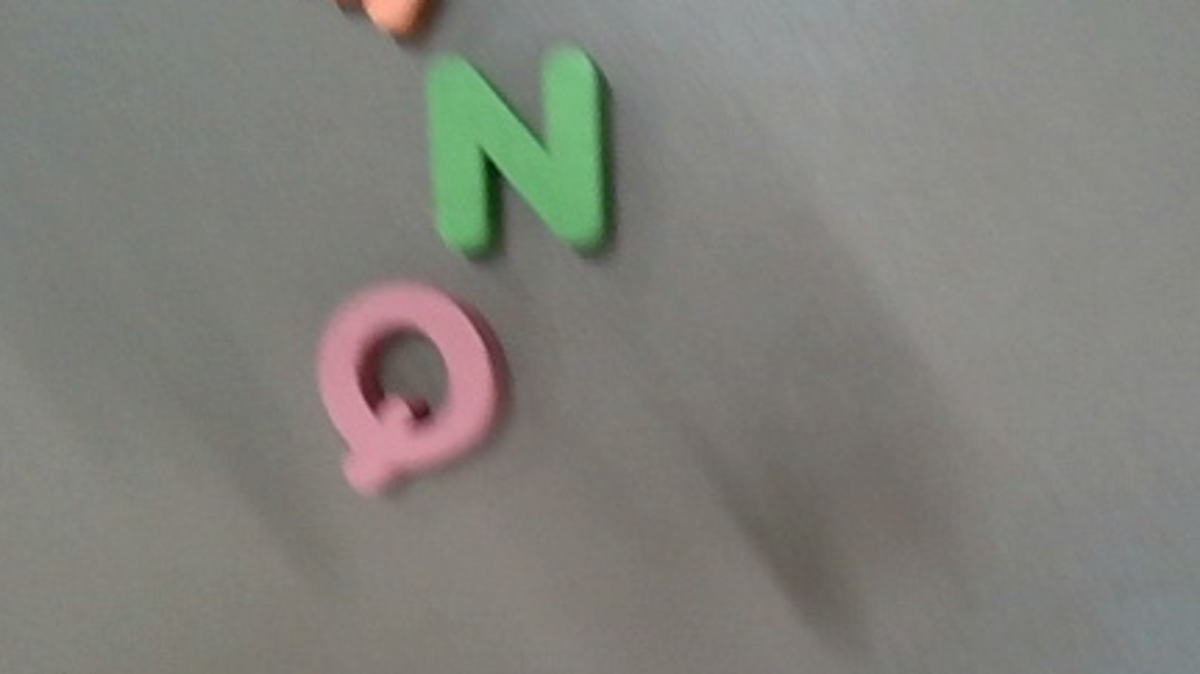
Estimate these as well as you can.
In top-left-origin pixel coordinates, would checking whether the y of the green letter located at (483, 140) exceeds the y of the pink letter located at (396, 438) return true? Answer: No.
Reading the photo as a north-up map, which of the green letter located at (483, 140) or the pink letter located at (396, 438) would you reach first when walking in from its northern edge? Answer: The green letter.
